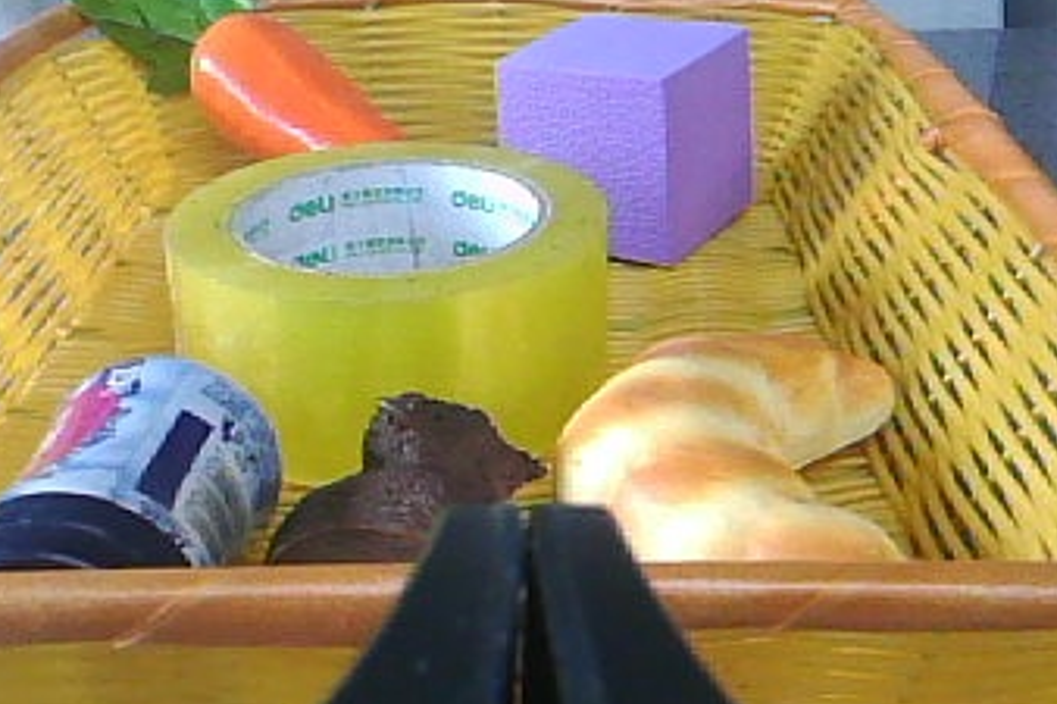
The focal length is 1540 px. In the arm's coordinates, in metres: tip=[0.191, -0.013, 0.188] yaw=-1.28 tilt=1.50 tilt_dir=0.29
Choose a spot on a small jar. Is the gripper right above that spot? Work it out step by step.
Small jar: pixel (151, 467)
Spot straight below the gripper: below the picture
Offset right in the picture ≈ -0.074 m
Offset up in the picture ≈ 0.145 m
Picture right, in the arm's axes = (cos(yaw), sin(yaw)) = (cos(-1.28), sin(-1.28)) = (0.287, -0.958)
Picture up, in the arm's axes = (-sin(yaw), cos(yaw)) = (0.958, 0.287)
Move = offset right × picture right + offset up × picture up = -0.074 × (0.287, -0.958) + 0.145 × (0.958, 0.287) = (0.118, 0.113) m
New position = tip + move = (0.191, -0.013) + (0.118, 0.113) = (0.309, 0.100) m
Length of the move = √(0.118² + 0.113²) = 0.163 m
Lined up (within 0.02 m)? 0.163 ≥ 0.02, so no
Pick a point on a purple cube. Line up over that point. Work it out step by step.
Purple cube: pixel (627, 98)
Spot straight below the gripper: below the picture
Offset right in the picture ≈ 0.022 m
Offset up in the picture ≈ 0.337 m
Picture right, in the arm's axes = (cos(yaw), sin(yaw)) = (cos(-1.28), sin(-1.28)) = (0.287, -0.958)
Picture up, in the arm's axes = (-sin(yaw), cos(yaw)) = (0.958, 0.287)
Move = offset right × picture right + offset up × picture up = 0.022 × (0.287, -0.958) + 0.337 × (0.958, 0.287) = (0.329, 0.076) m
New position = tip + move = (0.191, -0.013) + (0.329, 0.076) = (0.520, 0.063) m
Length of the move = √(0.329² + 0.076²) = 0.338 m
Lined up already (within 0.02 m)? 0.338 ≥ 0.02, so no
